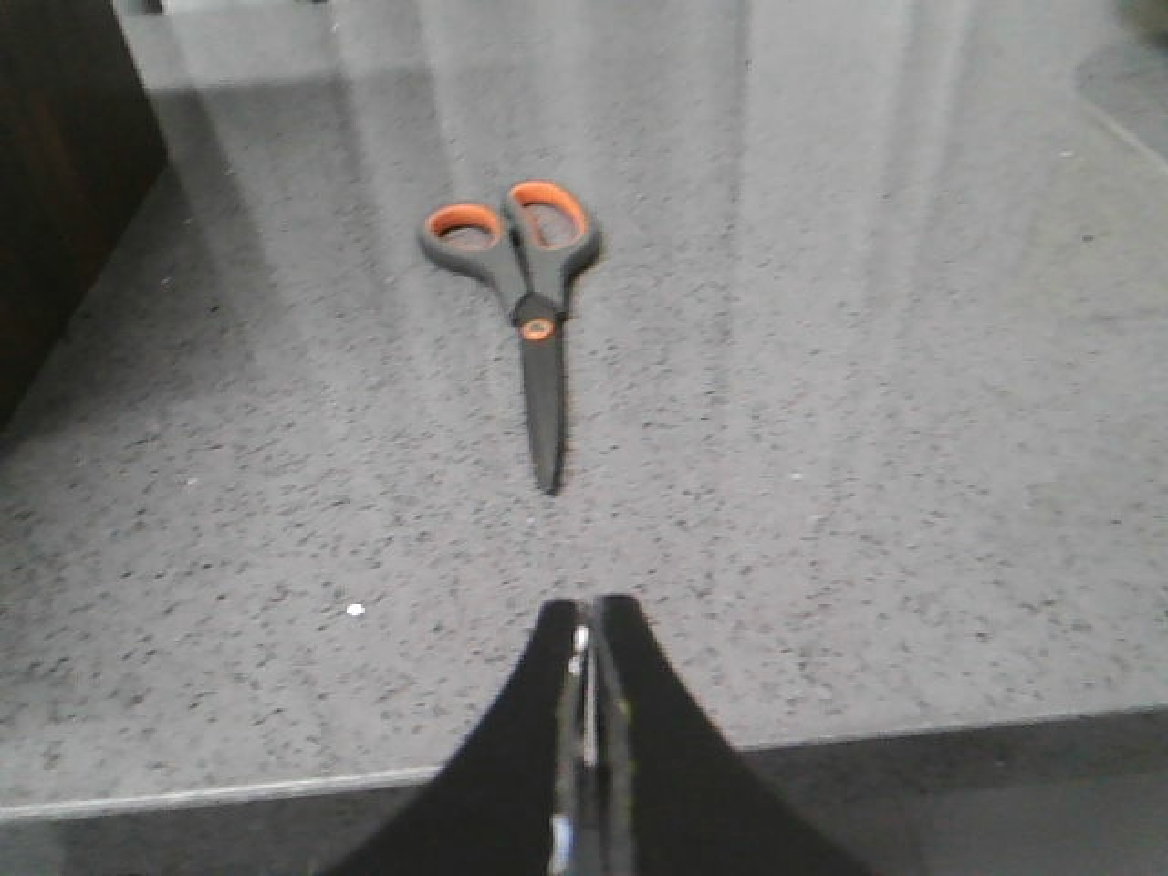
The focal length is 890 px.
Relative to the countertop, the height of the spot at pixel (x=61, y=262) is 2.2 centimetres.
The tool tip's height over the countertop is 11.3 centimetres.
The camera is 21.5 centimetres above the countertop.
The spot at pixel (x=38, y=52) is 9.0 centimetres above the countertop.
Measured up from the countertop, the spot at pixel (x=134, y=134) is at 2.9 centimetres.
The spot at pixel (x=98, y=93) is 5.7 centimetres above the countertop.
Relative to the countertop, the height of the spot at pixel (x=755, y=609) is 0.0 centimetres.
